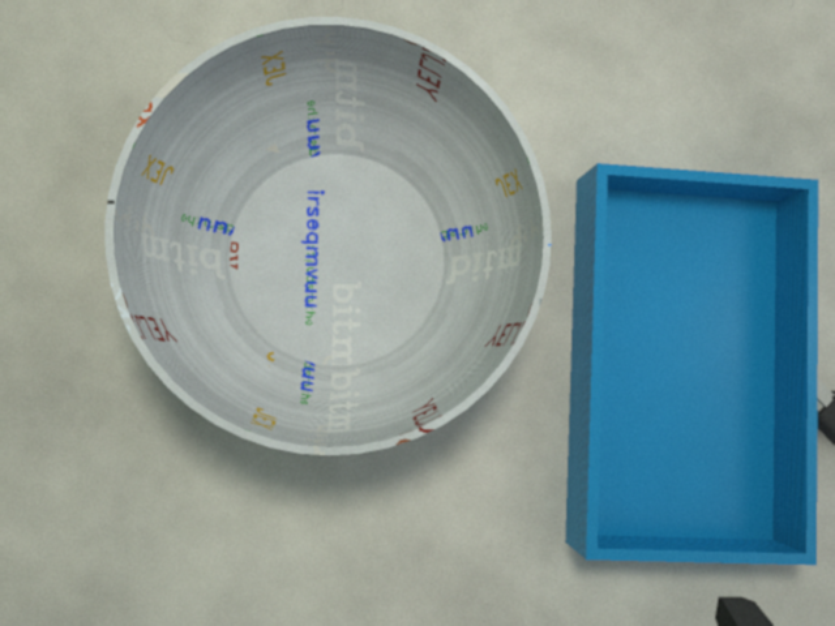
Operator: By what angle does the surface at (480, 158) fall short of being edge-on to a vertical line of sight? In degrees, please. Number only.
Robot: 21
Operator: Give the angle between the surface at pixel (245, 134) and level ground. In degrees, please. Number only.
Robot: 58
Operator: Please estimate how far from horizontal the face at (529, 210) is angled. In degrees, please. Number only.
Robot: 84
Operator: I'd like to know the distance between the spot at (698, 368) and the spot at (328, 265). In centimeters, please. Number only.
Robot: 18.7
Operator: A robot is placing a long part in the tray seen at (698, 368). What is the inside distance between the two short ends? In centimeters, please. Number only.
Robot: 16.7
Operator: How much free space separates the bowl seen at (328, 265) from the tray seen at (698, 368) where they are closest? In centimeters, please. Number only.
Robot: 4.1
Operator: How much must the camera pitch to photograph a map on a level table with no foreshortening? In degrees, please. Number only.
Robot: 7
